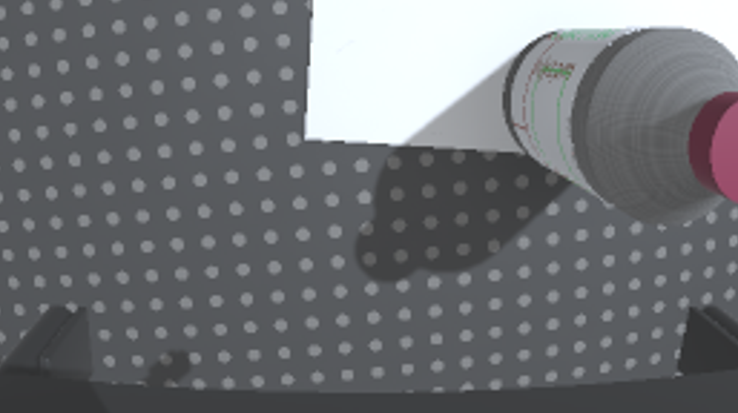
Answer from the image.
Input: Report the depth value at the bottle at (647,121). Measure in cm. Round it. Tell me briefly.
Output: Close to 20 cm.
Input: Report the depth value at point (644,357). Measure in cm. Round it. Tell me briefly.
Output: Close to 36 cm.
Input: Report the depth value at point (690,233). Measure in cm. Round it. Tell me briefly.
Output: Close to 35 cm.
Input: Report the depth value at point (650,311). Measure in cm. Round it. Tell me briefly.
Output: Close to 36 cm.
Input: Report the depth value at point (503,354). Measure in cm. Round it. Tell me briefly.
Output: Close to 36 cm.
Input: Report the depth value at point (67,176). Measure in cm. Round it. Tell me briefly.
Output: Close to 32 cm.
Input: What's the depth of point (173,15) in this frame (cm)? Round it. Tell me briefly.
Output: 31 cm from the camera.
Input: how far the bottle at (647,121) from point (67,176)
Measure in cm. Round it. Tell me briefly.
Output: roughly 26 cm
